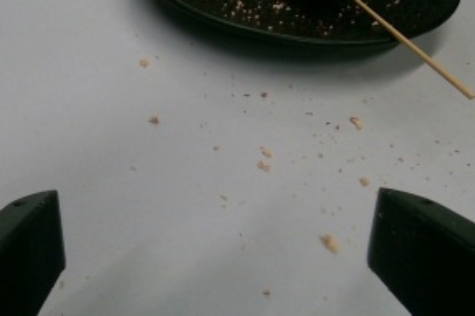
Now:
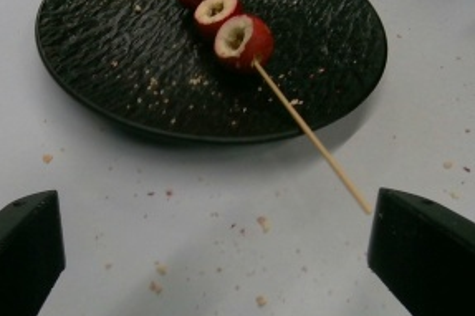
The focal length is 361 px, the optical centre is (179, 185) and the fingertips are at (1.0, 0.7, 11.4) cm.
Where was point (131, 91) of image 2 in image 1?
[222, 8]
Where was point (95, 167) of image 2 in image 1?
[190, 71]
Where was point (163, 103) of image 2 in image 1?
[254, 18]
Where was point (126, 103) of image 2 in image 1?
[219, 13]
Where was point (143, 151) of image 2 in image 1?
[235, 62]
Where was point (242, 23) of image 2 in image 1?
out of view
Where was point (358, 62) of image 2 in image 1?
out of view
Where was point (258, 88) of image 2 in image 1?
[339, 14]
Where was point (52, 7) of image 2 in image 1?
out of view
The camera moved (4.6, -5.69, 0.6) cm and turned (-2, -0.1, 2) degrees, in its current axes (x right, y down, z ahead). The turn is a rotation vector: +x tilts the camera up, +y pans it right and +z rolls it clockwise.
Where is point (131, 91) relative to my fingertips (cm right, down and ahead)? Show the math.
Same point in image 1: (222, 8)
Lens distortion: small
With the camera's turn undone = (222, 8) rotated by (2, 0.1, -2) degrees = (217, -9)
Parallax in y = -9 - 91 = -100 px
Pixels from centre = -9 - 185 = -194 px
Depth = (focal length * move down - pixels from centre * move ahead) / parallax = (361 * (-5.69) - (-194) * 0.6) / (-100) = (-2054.09 - (-116.4)) / (-100) = -1937.69 / (-100) = 19.4 cm
Right of the camera = (x - centre x) * depth / focal length = (131 - 179) * 19.4 / 361 = -2.6 cm
Down from the camera = (y - centre y) * depth / focal length = (91 - 185) * 19.4 / 361 = -5.1 cm
From the fingertips = (right, down, depth) - fingertips = (-2.6, -5.1, 19.4) - (1.0, 0.7, 11.4) = (-3.6, -5.8, 8.0) cm
Between the fingers? no
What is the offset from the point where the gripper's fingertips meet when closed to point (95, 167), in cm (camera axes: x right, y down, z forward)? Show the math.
Same point in image 1: (190, 71)
Lens distortion: small
With the camera's turn undone = (190, 71) rotated by (2, 0.1, -2) degrees = (187, 57)
Parallax in y = 57 - 167 = -110 px
Pixels from centre = 57 - 185 = -128 px
Depth = (focal length * move down - pixels from centre * move ahead) / parallax = (361 * (-5.69) - (-128) * 0.6) / (-110) = (-2054.09 - (-76.8)) / (-110) = -1977.29 / (-110) = 18.0 cm
Right of the camera = (x - centre x) * depth / focal length = (95 - 179) * 18.0 / 361 = -4.2 cm
Down from the camera = (y - centre y) * depth / focal length = (167 - 185) * 18.0 / 361 = -0.9 cm
From the fingertips = (right, down, depth) - fingertips = (-4.2, -0.9, 18.0) - (1.0, 0.7, 11.4) = (-5.2, -1.6, 6.6) cm
Between the fingers? no
